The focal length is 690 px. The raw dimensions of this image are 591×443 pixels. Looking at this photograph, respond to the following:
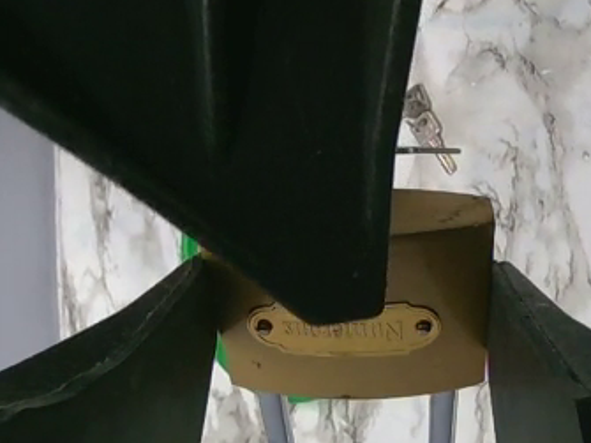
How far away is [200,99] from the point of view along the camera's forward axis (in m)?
0.084

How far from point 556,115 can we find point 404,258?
0.861 ft

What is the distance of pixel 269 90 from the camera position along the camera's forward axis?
8.6cm

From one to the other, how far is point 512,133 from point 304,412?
257 millimetres

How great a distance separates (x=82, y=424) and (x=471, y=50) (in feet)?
1.160

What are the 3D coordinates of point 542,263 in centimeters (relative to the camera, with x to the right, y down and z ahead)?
(13.5, 2.3, 36.6)

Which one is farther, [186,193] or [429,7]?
[429,7]

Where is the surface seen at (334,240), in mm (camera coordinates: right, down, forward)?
(6, 3, 99)

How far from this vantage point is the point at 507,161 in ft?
1.238

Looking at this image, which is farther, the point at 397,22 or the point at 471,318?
the point at 471,318

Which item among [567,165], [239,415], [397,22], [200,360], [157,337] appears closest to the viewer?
[397,22]

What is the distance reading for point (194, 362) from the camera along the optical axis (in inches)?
4.75

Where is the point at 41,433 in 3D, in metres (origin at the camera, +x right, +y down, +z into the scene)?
(-0.024, 0.020, 0.071)

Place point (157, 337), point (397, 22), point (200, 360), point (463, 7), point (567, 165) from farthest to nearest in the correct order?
point (463, 7)
point (567, 165)
point (200, 360)
point (157, 337)
point (397, 22)

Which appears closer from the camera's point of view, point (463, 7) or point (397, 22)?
point (397, 22)

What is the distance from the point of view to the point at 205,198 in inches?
3.56

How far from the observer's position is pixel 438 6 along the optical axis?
0.401 meters

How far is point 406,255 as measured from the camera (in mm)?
128

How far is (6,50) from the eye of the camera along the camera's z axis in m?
0.074

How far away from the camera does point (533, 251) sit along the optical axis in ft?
1.214

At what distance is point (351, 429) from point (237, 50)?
1.407ft

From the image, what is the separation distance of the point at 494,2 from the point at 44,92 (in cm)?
34.6

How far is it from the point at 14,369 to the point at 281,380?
6.9 cm
